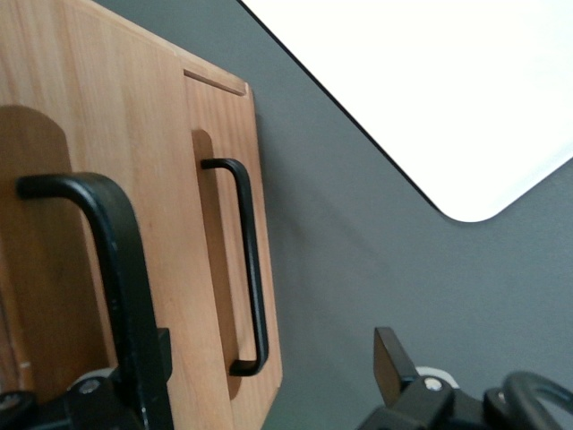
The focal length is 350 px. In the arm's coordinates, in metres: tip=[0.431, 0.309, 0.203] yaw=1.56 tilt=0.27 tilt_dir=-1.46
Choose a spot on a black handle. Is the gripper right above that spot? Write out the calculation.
Black handle: pixel (242, 367)
Spot straight below the gripper: (339, 231)
Gap right in the picture ≈ -0.058 m
Gap up in the picture ≈ -0.083 m
Picture right, in the arm's axes = (cos(yaw), sin(yaw)) = (cos(1.56), sin(1.56)) = (0.011, 1.000)
Picture up, in the arm's axes = (-sin(yaw), cos(yaw)) = (-1.000, 0.011)
Move = gap right × picture right + gap up × picture up = -0.058 × (0.011, 1.000) + (-0.083) × (-1.000, 0.011) = (0.082, -0.059) m
Goal = tip + move = (0.431, 0.309) + (0.082, -0.059) = (0.513, 0.250) m
Length of the move = √(0.082² + (-0.059)²) = 0.101 m
Lined up (within 0.02 m)? 0.101 ≥ 0.02, so no
